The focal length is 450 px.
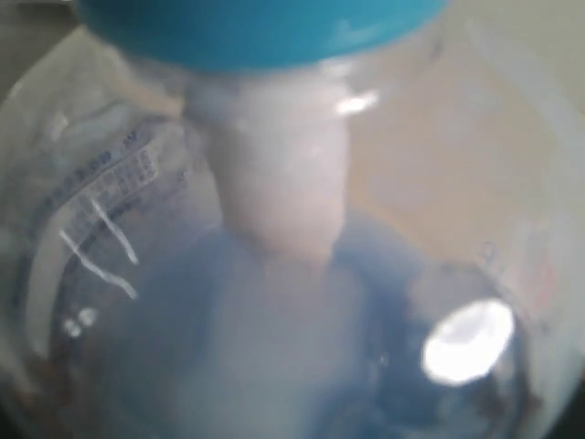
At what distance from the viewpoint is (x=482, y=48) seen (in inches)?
16.67

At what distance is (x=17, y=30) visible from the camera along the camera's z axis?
11.38 inches

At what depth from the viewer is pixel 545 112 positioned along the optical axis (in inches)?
15.81

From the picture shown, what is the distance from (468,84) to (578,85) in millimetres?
104

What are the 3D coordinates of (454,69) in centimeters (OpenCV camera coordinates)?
(14.4, -11.7, 39.8)

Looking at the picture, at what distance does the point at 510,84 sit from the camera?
1.339 ft

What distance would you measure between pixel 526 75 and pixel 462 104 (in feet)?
0.302

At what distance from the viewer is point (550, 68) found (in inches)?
16.26

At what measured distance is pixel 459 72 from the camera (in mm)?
398

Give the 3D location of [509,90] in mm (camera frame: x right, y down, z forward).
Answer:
(194, -100, 404)

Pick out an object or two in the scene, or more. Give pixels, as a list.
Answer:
- bottle (273, 274)

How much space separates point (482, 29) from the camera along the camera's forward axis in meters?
0.428

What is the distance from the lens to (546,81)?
0.418 metres
